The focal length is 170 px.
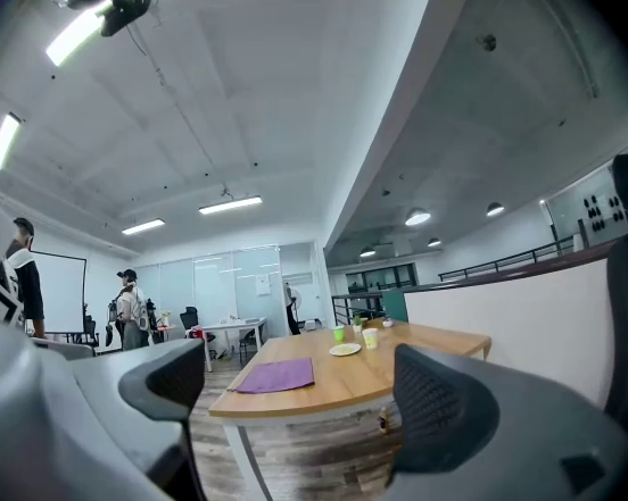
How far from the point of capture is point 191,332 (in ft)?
9.167

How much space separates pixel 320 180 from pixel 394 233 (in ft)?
11.413

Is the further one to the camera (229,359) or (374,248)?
(374,248)

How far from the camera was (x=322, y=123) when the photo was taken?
2367 millimetres

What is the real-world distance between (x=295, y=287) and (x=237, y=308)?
213.1cm

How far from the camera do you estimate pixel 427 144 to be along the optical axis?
266.0 centimetres

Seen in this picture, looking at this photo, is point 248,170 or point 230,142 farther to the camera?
point 248,170

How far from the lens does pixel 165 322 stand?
9.105ft

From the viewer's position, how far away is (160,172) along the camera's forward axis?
2585 millimetres

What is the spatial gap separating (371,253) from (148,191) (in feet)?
20.808

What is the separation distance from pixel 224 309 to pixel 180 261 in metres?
1.826

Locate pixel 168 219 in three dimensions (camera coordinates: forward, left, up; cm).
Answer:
(370.4, 391.1, 89.1)

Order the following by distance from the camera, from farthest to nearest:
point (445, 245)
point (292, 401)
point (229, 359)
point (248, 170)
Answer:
1. point (445, 245)
2. point (248, 170)
3. point (229, 359)
4. point (292, 401)

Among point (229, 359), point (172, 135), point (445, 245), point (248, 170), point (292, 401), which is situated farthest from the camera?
point (445, 245)

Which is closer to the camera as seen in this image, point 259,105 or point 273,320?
point 259,105

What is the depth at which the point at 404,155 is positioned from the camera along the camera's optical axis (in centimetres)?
292.3

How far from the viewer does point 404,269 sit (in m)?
5.513

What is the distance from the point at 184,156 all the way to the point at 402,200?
5177 millimetres

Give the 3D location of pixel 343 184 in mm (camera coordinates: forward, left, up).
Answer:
(2208, -392, 879)

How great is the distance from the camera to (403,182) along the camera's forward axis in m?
3.691

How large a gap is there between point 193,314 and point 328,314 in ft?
10.201

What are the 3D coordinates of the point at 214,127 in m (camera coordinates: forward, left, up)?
(2.195, 1.573, 2.040)

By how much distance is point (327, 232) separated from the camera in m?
3.664
